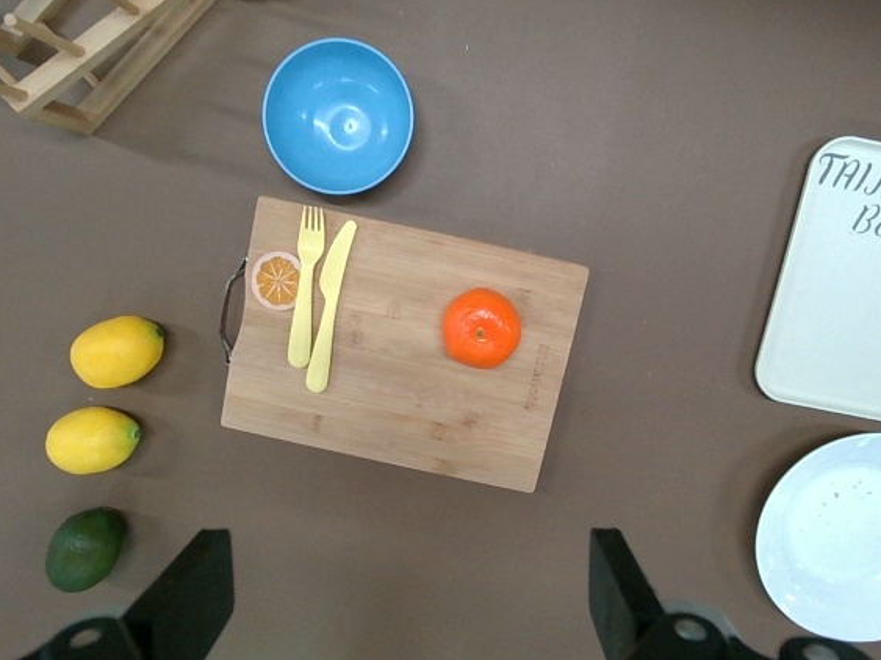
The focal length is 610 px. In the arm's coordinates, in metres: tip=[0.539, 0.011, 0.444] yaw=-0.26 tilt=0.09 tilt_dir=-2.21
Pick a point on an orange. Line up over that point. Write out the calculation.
Orange: at (482, 322)
Where the gripper would land: (453, 308)
Error right in the picture: about 0.026 m
Error up in the picture: about -0.012 m
Picture right, in the arm's axes = (cos(yaw), sin(yaw)) = (cos(-0.26), sin(-0.26)) = (0.966, -0.257)
Picture up, in the arm's axes = (-sin(yaw), cos(yaw)) = (0.257, 0.966)
Move = error right * picture right + error up * picture up = 0.026 * (0.966, -0.257) + (-0.012) * (0.257, 0.966) = (0.022, -0.018) m
Target = tip + move = (0.539, 0.011) + (0.022, -0.018) = (0.561, -0.007) m
Length of the move = sqrt(0.022^2 + (-0.018)^2) = 0.028 m
Lined up before the move (within 0.02 m)? 0.028 >= 0.02, so no
